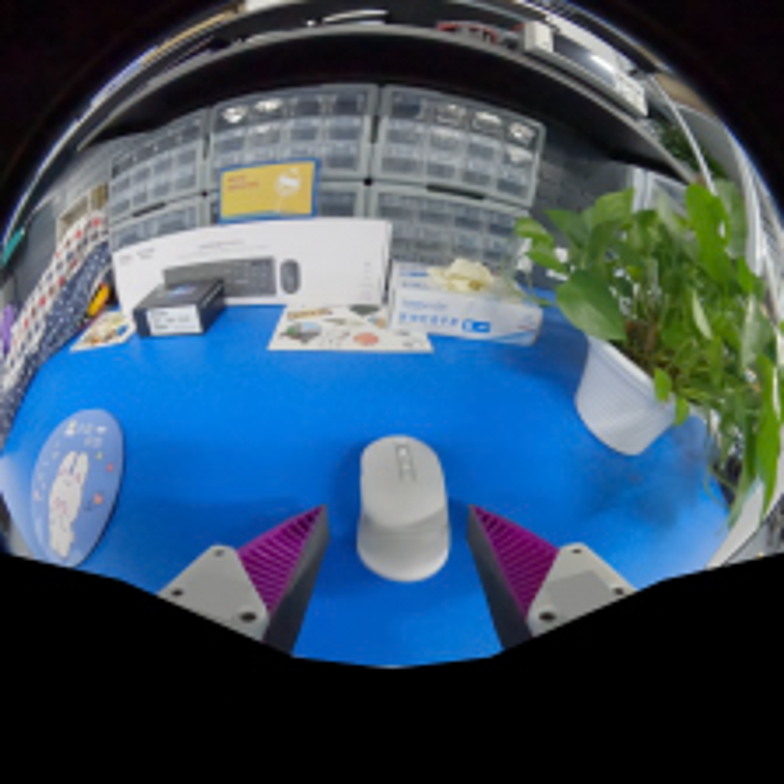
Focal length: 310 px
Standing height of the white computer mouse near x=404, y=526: 0.034 meters
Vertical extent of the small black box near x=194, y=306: 0.054 meters
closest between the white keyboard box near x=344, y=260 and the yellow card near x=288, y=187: the yellow card
